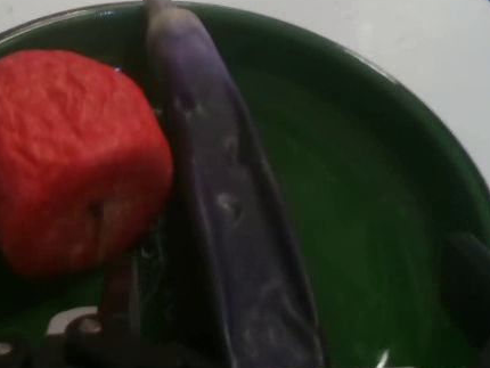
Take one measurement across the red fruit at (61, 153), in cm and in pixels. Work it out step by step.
True size ~ 7.8 cm
Endpoints: (14, 54), (111, 256)
Size in the image = sqrt((111 - 14)**2 + (256 - 54)**2) = 224 px
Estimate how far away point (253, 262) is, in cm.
21.3
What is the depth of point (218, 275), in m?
0.209
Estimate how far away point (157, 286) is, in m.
0.245
